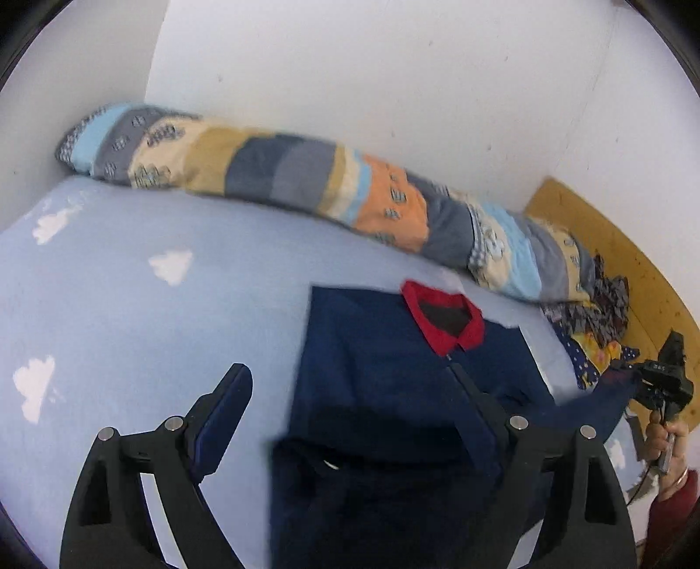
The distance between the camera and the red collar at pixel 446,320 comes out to 48 cm.
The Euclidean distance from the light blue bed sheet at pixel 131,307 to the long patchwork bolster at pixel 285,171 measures 41 cm.
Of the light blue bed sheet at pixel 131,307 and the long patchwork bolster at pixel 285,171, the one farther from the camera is the long patchwork bolster.
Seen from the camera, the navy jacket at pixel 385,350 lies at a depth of 38 cm.
